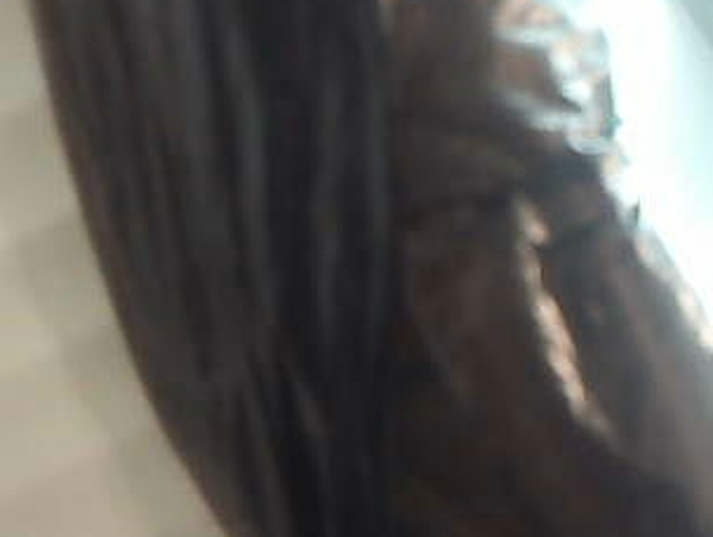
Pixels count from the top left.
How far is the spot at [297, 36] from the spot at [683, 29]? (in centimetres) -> 618.1 cm
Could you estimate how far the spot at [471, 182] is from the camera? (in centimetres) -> 8.4 cm
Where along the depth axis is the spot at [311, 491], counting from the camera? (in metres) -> 0.088 m
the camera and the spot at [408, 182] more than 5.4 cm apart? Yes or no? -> yes
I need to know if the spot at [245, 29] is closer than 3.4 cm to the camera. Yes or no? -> no
